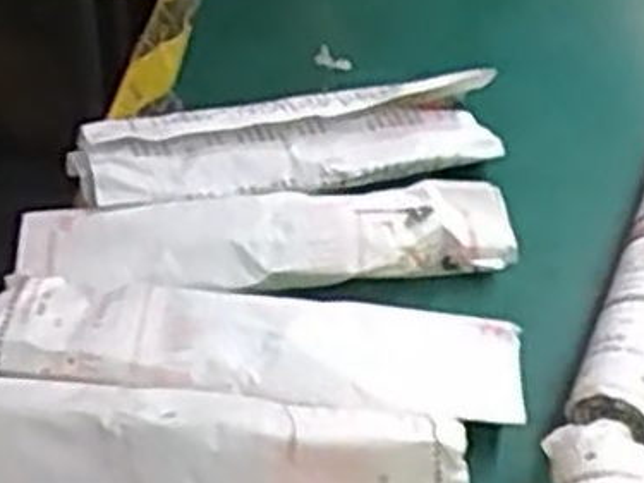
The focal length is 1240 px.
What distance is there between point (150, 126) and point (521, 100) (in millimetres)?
266

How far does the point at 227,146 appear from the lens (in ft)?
2.523

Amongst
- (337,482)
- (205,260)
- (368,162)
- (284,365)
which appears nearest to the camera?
(337,482)

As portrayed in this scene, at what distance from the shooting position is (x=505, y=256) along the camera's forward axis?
73.5 cm

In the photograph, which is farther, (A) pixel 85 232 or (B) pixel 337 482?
(A) pixel 85 232

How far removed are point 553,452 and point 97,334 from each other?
237 millimetres

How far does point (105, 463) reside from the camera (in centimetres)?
58.6

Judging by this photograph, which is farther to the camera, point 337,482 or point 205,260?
point 205,260

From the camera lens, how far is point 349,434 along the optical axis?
0.577 m

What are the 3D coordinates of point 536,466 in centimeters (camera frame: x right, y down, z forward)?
(10.6, 11.2, 62.2)

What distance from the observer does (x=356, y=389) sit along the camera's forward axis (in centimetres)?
63.9

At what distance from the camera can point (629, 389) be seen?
616 millimetres

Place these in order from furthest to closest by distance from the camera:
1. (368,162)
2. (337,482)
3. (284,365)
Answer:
(368,162) → (284,365) → (337,482)

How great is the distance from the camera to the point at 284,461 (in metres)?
0.574

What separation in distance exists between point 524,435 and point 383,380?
0.076 m

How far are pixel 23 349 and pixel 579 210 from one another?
1.146ft

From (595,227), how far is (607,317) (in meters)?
0.110

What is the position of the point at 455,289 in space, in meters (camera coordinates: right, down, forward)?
(0.077, 0.028, 0.726)

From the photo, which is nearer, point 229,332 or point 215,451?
point 215,451

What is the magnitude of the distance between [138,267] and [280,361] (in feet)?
0.362

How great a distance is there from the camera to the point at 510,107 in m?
0.854

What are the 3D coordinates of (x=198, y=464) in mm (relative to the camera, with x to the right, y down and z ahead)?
(-58, 105, 576)

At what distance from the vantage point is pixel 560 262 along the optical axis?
748 millimetres
